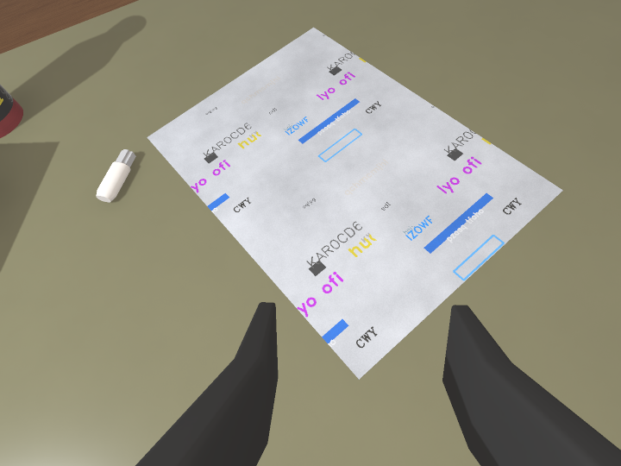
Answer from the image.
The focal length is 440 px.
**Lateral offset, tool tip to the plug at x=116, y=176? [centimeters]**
19.3 cm left

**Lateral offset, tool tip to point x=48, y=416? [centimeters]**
19.7 cm left

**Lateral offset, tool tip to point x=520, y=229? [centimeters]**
13.4 cm right

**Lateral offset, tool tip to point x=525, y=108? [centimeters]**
16.2 cm right

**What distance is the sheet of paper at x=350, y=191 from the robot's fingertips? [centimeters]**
25.1 cm

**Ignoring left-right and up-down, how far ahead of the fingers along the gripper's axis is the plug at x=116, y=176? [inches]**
10.8 in

